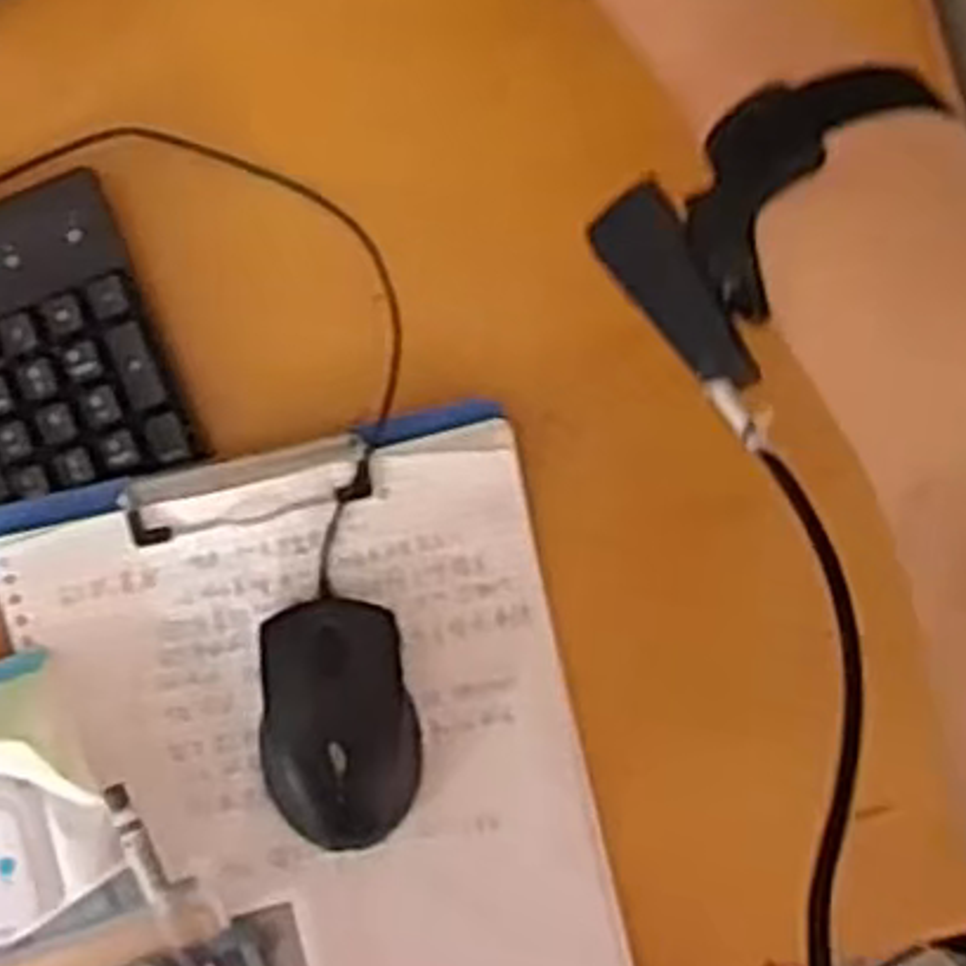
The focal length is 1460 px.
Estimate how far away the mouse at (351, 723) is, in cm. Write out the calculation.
Endpoints: (341, 596), (340, 853)
Physical span ≈ 10.3 cm
Span in pixels = sqrt((341 - 340)^2 + (853 - 596)^2) = 257 px
Distance = focal length * physical span / span in pixels = 1460 * 10.3 / 257 = 58.5 cm
